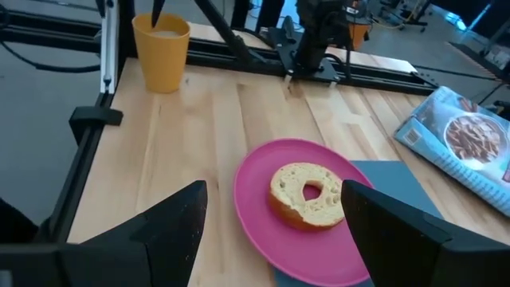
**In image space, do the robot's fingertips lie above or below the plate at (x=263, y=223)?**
In the 2D image, the robot's fingertips are above the plate at (x=263, y=223).

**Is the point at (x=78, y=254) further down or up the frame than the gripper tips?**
The point at (x=78, y=254) is further down in the frame.

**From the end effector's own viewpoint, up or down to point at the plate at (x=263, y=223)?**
In the picture, down.

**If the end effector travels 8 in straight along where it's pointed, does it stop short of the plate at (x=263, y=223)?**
No.

